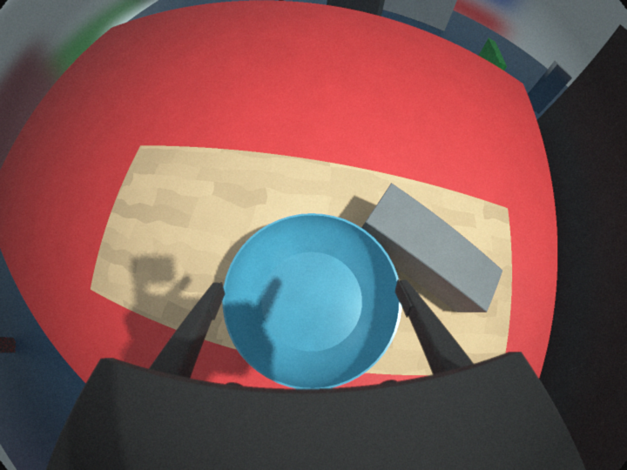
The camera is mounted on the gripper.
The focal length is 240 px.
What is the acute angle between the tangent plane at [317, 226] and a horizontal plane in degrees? 62
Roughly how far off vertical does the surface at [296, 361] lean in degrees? 42
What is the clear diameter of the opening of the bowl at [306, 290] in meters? 0.149
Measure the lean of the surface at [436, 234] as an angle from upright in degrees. 90
